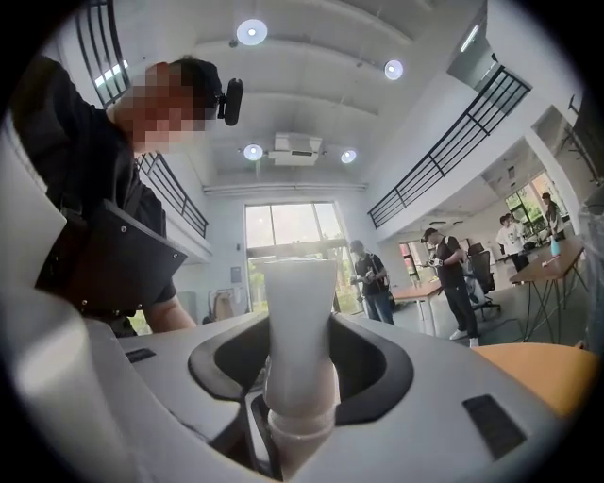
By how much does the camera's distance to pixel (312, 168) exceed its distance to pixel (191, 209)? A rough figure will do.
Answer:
about 2.7 m
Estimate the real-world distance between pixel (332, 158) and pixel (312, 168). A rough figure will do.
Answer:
about 1.1 m
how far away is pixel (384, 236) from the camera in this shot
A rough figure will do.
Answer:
about 6.1 m
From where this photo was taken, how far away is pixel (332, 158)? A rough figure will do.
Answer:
about 6.3 m
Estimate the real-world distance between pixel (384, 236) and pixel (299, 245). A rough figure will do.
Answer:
about 4.0 m
